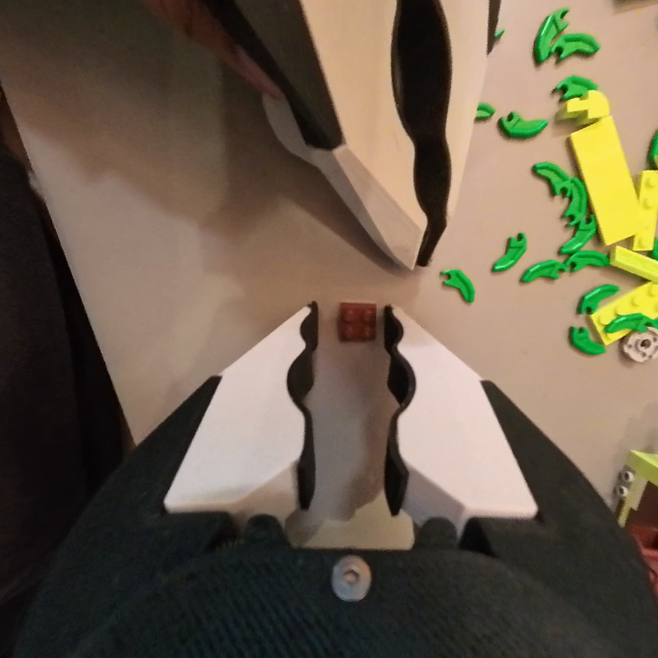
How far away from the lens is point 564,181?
139mm

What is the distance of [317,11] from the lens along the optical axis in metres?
0.07

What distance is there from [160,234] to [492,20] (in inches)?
5.53

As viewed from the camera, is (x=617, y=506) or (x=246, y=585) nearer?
(x=246, y=585)

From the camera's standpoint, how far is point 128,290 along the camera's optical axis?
0.533 feet

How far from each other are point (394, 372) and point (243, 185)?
0.341 feet

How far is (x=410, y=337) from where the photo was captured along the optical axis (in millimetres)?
109

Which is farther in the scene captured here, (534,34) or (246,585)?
(534,34)

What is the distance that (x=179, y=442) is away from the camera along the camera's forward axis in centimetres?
7.7

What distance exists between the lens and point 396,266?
0.15 meters

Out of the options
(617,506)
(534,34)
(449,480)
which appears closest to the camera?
(449,480)

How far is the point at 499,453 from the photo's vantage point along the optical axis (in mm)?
70

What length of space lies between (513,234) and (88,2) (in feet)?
0.63

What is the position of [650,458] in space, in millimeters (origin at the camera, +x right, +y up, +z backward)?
(152, -61, -150)

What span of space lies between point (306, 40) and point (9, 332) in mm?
151

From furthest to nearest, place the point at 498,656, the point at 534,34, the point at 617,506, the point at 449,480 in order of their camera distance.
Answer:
the point at 617,506 > the point at 534,34 > the point at 449,480 > the point at 498,656

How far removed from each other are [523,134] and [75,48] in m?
0.18

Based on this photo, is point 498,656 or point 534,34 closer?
point 498,656

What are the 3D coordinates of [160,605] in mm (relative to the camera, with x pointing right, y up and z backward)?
(-22, -38, -48)

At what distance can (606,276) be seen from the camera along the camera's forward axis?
14.6 centimetres

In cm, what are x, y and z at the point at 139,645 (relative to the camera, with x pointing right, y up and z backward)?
(-2.3, -4.0, -4.4)

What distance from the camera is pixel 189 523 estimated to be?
0.201ft
